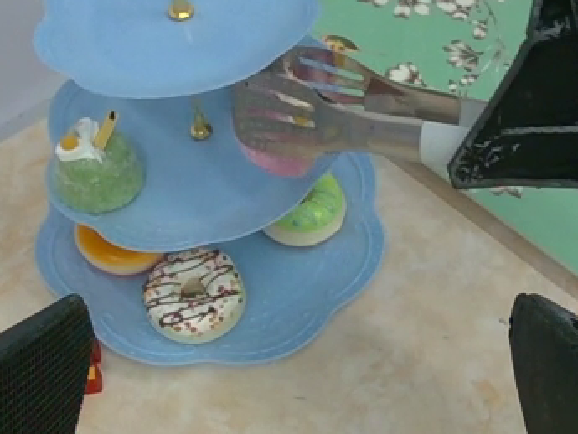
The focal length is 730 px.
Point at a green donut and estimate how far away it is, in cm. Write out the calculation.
Pixel: (310, 223)
Edge pixels: (286, 244), (342, 191)
Apparent span = sqrt((342 - 286)^2 + (244 - 191)^2) = 77 px
Physical span: about 5.8 cm
Distance = focal length * physical span / apparent span = 730 * 5.8 / 77 = 55.0 cm
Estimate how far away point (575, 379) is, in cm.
11.2
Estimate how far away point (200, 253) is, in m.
0.509
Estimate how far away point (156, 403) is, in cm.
47.9
